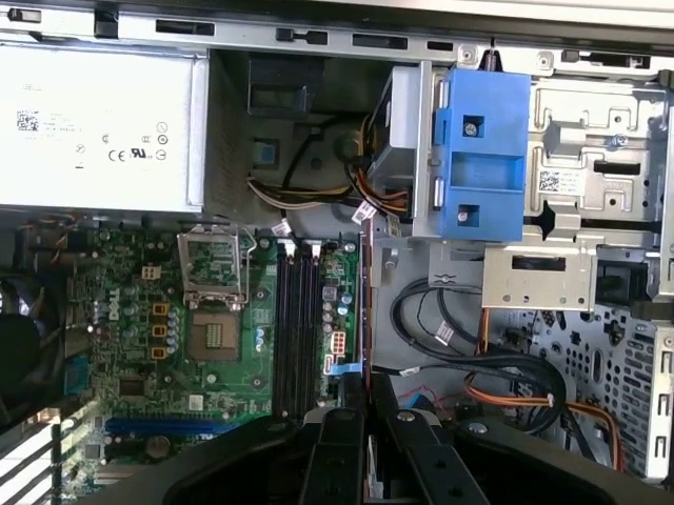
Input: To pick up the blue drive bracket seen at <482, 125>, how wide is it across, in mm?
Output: about 41 mm
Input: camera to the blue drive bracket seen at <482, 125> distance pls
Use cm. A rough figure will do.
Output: about 20 cm
